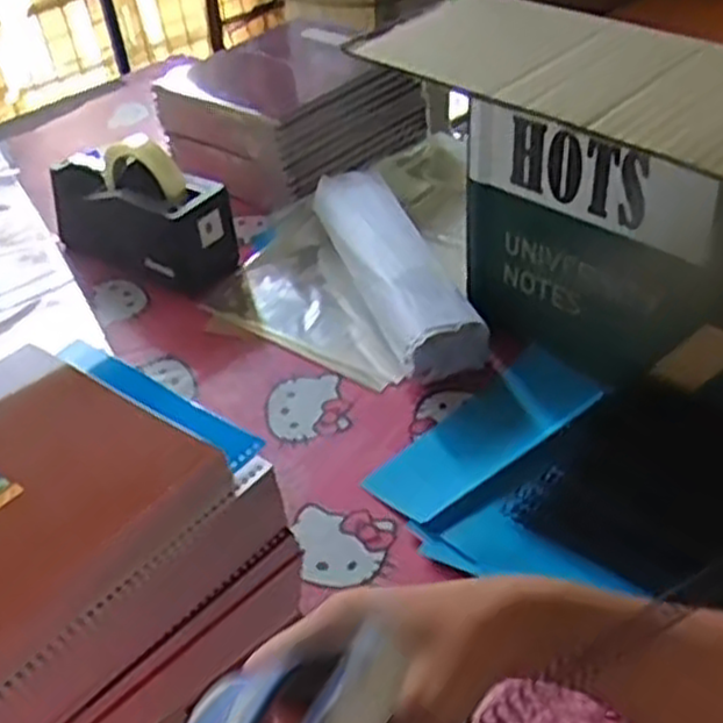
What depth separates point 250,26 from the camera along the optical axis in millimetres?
2363

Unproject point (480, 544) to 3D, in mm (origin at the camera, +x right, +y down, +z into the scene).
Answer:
(83, 128, 618)

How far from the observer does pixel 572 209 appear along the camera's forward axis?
0.683 m

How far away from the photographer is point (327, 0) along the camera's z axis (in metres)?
2.220

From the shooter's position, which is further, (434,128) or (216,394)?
(434,128)

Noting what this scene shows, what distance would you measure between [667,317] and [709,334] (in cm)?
3.4

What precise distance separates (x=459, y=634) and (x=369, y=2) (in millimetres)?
2059

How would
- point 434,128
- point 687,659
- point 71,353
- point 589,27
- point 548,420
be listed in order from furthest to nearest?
point 434,128
point 548,420
point 71,353
point 589,27
point 687,659

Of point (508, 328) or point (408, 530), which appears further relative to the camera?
point (508, 328)

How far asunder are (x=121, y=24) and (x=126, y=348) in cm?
147.5

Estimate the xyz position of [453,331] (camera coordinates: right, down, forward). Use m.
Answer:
(0.077, -0.025, 0.737)

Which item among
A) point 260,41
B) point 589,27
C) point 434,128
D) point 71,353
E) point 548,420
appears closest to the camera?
point 589,27

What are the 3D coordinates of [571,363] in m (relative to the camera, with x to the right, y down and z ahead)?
(0.177, 0.002, 0.747)

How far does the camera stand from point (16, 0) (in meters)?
1.846

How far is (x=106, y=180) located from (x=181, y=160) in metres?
0.171

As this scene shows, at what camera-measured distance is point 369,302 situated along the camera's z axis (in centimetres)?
82.5

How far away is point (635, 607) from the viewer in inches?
14.09

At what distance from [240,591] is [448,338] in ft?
0.959

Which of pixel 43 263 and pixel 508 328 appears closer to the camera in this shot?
pixel 508 328

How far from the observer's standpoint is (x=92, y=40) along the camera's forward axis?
201.9 cm

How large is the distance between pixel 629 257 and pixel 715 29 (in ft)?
1.203

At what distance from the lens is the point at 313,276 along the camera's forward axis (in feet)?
3.279

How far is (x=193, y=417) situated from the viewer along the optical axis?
0.574 m
